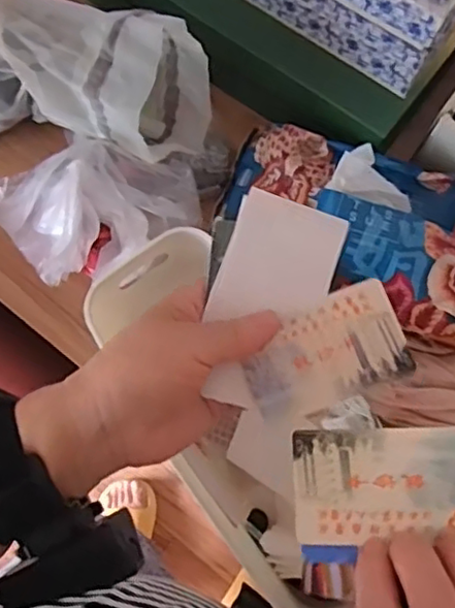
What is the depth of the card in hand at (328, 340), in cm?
34.3
